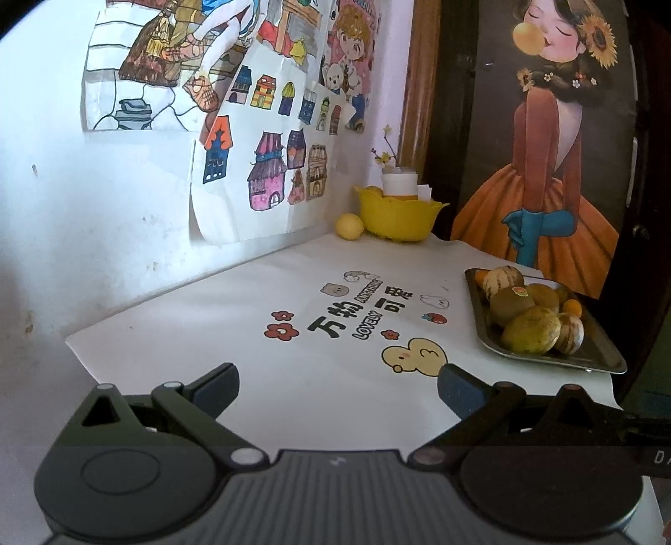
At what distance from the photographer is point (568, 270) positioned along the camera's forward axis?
2.724 ft

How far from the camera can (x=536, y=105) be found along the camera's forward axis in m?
0.706

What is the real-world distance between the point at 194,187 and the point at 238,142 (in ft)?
0.275

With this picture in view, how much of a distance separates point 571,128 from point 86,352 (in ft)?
3.958

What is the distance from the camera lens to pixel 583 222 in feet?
2.494

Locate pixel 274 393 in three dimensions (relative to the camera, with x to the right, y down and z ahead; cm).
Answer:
(-4.5, 7.3, 20.7)

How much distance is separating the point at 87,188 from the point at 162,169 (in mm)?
87

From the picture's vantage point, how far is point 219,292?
0.327m

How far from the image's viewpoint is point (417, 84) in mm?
664

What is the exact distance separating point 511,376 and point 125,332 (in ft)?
1.166

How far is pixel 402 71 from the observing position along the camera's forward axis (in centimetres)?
67.0

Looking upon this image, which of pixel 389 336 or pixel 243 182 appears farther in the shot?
pixel 243 182

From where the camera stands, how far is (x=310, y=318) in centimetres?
31.4

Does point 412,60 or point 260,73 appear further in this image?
point 412,60

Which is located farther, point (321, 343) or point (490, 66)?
point (490, 66)

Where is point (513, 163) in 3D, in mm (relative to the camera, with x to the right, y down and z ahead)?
(556, -402, 811)

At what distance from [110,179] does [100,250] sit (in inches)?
2.55

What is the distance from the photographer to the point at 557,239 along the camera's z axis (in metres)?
0.819

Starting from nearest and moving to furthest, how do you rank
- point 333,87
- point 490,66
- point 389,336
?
1. point 389,336
2. point 333,87
3. point 490,66

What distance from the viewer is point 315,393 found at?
214 millimetres

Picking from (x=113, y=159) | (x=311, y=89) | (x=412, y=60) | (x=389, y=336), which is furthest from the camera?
(x=412, y=60)

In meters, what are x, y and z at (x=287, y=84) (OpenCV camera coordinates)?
(-0.072, -0.290, 0.365)

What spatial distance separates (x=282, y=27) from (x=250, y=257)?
0.348 meters
